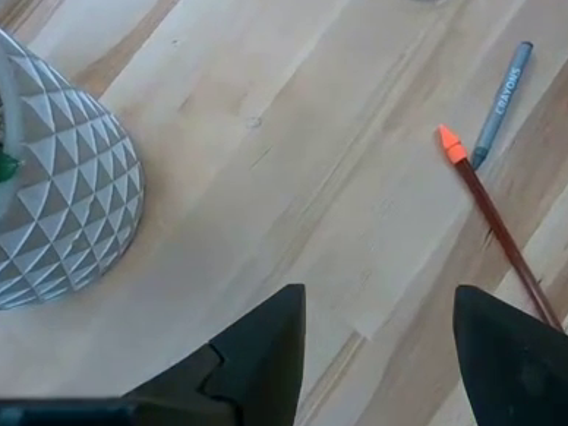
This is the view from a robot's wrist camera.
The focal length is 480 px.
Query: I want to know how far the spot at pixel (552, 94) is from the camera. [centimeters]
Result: 28.0 centimeters
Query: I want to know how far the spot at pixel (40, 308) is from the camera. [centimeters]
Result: 29.9 centimeters
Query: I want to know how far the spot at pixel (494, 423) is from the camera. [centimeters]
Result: 8.0 centimeters
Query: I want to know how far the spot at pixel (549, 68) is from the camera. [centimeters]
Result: 28.3 centimeters
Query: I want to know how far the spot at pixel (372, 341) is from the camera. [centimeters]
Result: 27.5 centimeters
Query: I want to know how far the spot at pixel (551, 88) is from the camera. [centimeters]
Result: 28.1 centimeters
